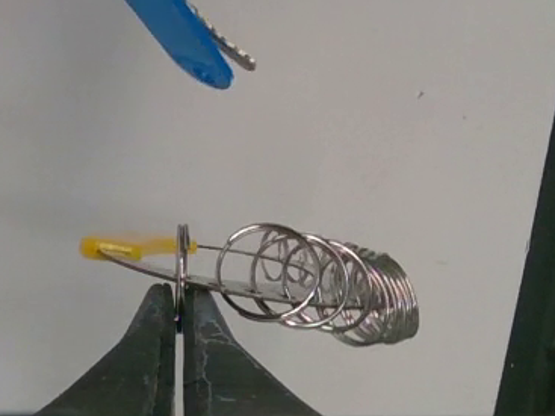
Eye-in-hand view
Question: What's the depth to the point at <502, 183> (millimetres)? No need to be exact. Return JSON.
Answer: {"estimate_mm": 366}

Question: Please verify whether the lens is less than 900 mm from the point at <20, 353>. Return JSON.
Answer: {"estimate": true}

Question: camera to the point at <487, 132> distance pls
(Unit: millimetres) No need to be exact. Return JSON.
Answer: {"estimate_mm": 372}

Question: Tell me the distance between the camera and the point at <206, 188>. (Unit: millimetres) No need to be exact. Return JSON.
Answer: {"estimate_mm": 405}

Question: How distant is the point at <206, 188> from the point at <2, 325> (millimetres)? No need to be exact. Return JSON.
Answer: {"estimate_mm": 172}

